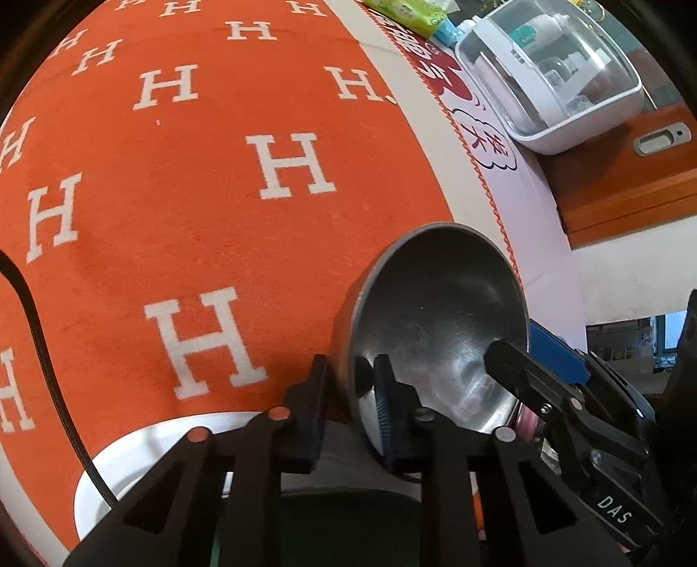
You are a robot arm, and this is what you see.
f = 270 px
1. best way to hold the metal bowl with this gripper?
pinch the rim firmly
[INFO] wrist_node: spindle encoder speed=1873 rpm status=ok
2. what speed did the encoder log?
1873 rpm
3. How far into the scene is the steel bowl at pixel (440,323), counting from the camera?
13.5 centimetres
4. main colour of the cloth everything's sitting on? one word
Orange
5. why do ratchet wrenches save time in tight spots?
They let you swing the handle back without taking the wrench off the fastener.
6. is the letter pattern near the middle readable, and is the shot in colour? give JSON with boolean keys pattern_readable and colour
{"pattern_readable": true, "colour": true}
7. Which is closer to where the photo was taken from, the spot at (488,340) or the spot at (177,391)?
the spot at (177,391)
